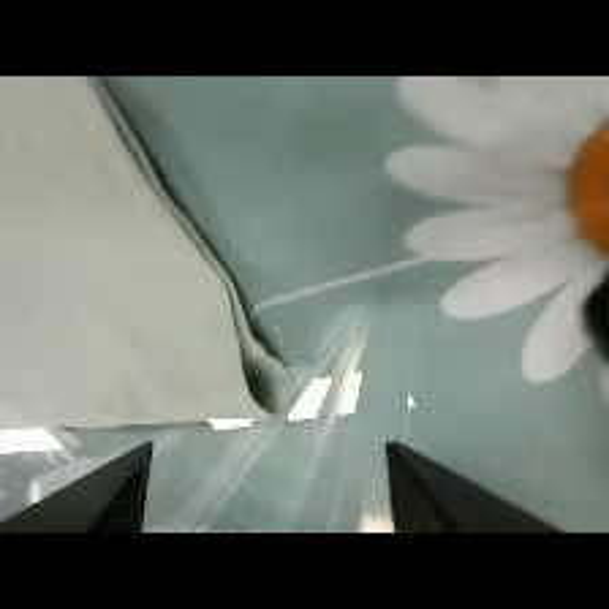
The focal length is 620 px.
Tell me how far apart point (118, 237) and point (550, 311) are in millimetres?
154

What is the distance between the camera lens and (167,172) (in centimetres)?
21.2

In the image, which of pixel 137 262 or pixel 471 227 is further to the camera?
pixel 137 262

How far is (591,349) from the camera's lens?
0.181 metres

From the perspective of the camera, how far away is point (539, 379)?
19.4cm

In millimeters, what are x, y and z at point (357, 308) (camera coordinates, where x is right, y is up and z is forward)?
(31, 10, 210)

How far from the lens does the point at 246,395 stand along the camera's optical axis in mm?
262

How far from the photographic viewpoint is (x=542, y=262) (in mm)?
172

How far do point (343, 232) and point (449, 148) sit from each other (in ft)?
0.137

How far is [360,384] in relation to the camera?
23.0 centimetres

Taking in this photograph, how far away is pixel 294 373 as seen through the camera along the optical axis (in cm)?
24.2

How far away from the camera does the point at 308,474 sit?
274mm

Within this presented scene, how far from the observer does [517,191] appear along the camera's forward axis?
164 mm

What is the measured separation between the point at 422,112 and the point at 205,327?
11.9 cm

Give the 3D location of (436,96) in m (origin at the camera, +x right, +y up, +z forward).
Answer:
(0.044, 0.062, 0.159)

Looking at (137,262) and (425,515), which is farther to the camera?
(137,262)

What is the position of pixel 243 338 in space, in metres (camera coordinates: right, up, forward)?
(-0.008, 0.000, 0.243)

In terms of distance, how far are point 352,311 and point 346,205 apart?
39mm

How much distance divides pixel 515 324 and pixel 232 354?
0.108 meters

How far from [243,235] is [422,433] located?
9.8cm
